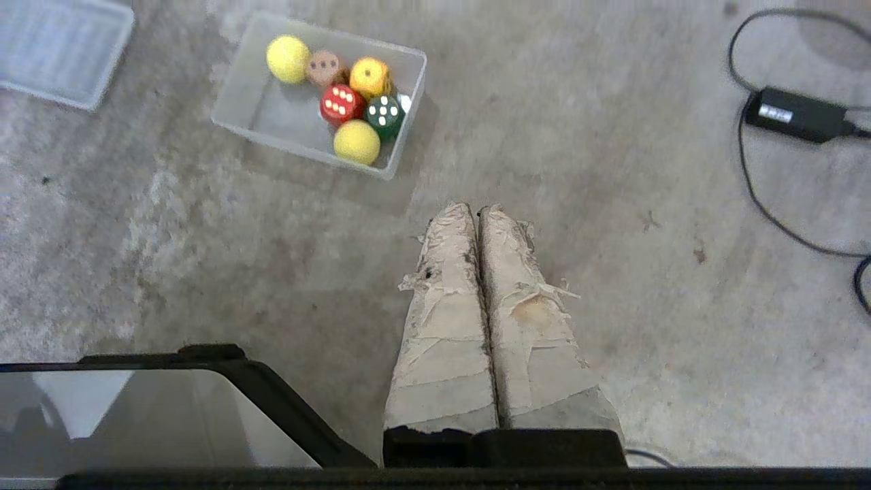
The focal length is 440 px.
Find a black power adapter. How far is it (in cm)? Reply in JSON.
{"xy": [794, 115], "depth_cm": 59.8}
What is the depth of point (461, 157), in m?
0.650
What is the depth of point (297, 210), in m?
0.654
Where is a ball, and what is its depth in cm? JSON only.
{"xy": [288, 59], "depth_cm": 62.7}
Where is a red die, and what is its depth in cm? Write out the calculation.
Pixel: (339, 103)
Edges: (323, 95), (361, 118)
Size in the image = √((361 - 323)² + (118 - 95)²) = 44 px
Actual size ≈ 6.1 cm
Depth = focal length × actual size / size in the image = 440 × 6.1 / 44 = 61.0 cm
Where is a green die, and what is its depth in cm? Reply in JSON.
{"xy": [384, 116], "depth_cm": 60.9}
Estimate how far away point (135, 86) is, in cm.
70.1
